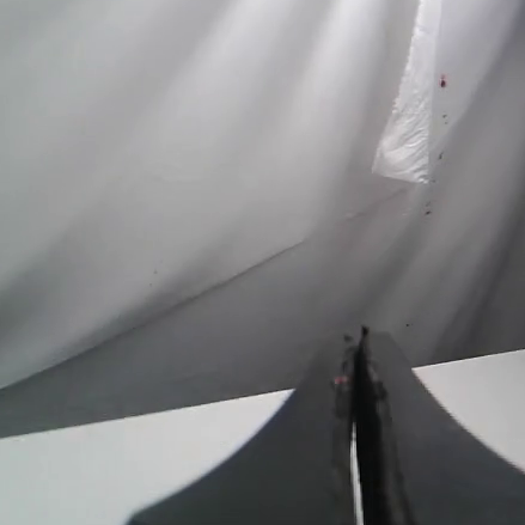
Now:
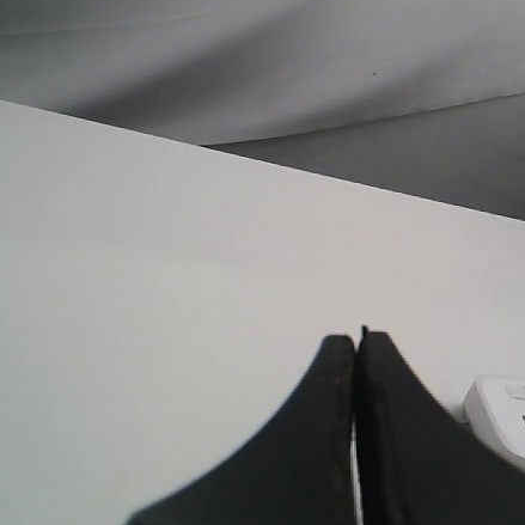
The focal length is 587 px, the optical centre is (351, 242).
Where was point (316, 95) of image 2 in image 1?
[102, 308]
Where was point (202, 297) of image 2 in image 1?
out of view
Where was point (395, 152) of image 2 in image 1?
[200, 327]
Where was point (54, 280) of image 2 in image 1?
out of view
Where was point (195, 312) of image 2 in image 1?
out of view
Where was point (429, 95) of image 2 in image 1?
[216, 270]
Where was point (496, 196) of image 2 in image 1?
[309, 328]
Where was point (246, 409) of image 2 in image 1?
out of view
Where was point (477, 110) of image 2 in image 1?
[266, 267]
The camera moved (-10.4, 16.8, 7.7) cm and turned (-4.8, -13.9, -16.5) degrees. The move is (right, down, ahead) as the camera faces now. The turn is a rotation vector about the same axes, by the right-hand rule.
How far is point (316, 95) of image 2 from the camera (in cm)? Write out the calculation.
Match in image 1: (102, 308)
Lens distortion: small
Corrected for the turn = (102, 308) rotated by (4.8, 13.9, 16.5) degrees = (255, 208)
Shift in y = 208 − 95 = 113 px
Pixels from centre = 208 − 242 = -34 px
Depth = (focal length × move down − pixels from centre × move ahead) / shift = (587 × 16.8 − (-34) × 7.7) / 113 = (9861.6 − (-261.8)) / 113 = 10123.4 / 113 = 89.6 cm
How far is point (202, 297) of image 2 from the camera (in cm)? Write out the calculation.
Match in image 1: out of view, so can't triangulate
Estimated depth ≈ 43.3 cm
